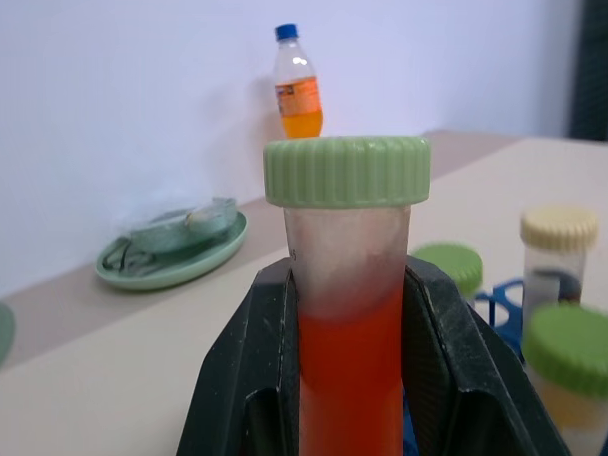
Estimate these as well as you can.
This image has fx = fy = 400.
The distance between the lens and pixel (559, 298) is 21.0 centimeters.
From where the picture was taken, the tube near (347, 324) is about 7.9 centimeters away.
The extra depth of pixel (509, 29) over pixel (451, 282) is 81.3 centimeters.
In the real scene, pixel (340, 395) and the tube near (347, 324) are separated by 1.7 centimeters, point to point.
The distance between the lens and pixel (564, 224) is 19.5 centimeters.
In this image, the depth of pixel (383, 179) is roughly 6.9 centimeters.
